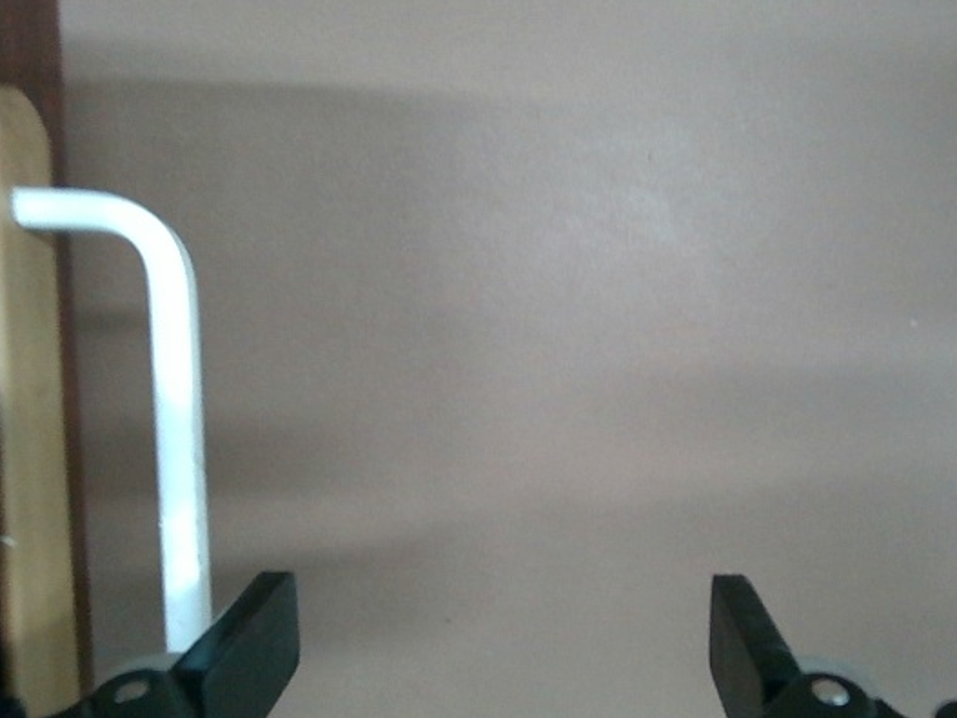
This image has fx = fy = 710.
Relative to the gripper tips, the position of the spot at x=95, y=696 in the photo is lower.
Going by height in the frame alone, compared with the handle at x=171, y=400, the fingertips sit lower.
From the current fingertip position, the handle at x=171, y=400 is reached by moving 6.8 centimetres to the left, 5.4 centimetres up and 1.5 centimetres back.
